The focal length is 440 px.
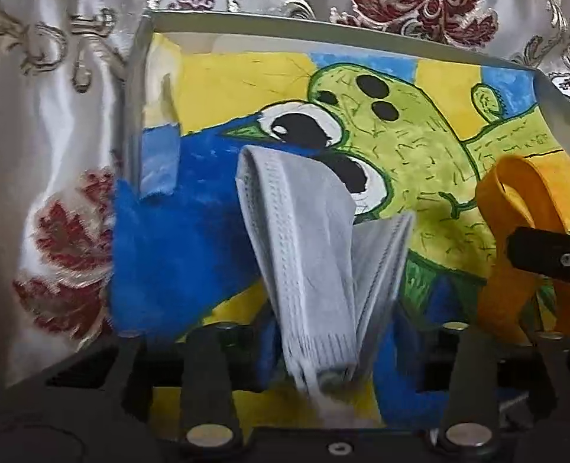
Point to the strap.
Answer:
(519, 197)

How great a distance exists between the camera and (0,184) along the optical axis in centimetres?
15.7

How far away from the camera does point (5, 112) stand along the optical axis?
0.545 ft

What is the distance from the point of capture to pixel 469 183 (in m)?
0.270

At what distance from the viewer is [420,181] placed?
0.851 feet

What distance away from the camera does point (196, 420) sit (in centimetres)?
6.7

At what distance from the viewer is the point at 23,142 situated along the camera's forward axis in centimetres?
18.4

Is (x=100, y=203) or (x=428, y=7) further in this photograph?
(x=428, y=7)

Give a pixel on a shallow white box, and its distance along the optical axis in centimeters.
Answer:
(335, 36), 28.9 centimeters

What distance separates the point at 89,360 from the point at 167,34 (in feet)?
0.723

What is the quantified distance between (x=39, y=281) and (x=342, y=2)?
0.937 feet

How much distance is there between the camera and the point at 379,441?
0.202 feet

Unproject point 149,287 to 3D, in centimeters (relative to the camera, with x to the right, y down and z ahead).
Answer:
(-4.8, 2.0, 14.9)

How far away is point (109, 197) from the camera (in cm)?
19.3

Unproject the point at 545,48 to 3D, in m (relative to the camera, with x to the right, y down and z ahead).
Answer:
(0.265, -0.188, 0.371)

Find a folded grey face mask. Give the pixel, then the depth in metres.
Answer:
[317, 243], 0.136 metres

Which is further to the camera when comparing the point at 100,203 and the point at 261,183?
the point at 100,203

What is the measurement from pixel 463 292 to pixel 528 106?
233 mm

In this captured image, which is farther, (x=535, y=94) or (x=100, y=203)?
(x=535, y=94)

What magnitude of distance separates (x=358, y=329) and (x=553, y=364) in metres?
0.068
